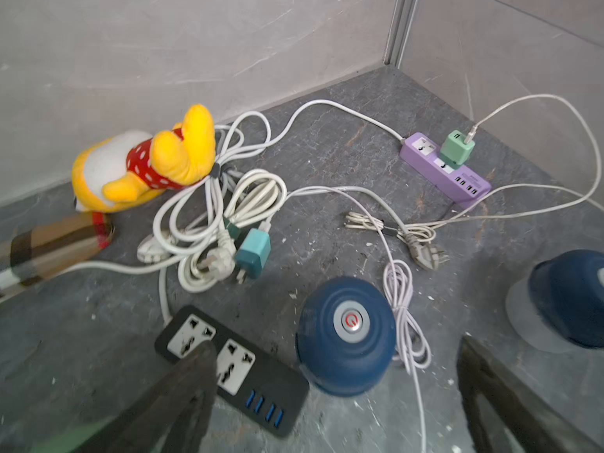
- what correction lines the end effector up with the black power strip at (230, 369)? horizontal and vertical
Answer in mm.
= left: 102 and down: 158
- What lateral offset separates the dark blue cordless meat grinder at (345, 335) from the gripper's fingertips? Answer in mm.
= right: 7
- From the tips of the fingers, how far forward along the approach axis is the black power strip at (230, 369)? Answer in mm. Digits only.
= 99
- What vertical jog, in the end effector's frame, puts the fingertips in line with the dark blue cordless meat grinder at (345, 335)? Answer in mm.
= down: 86
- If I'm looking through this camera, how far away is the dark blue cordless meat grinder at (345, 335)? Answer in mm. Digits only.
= 203
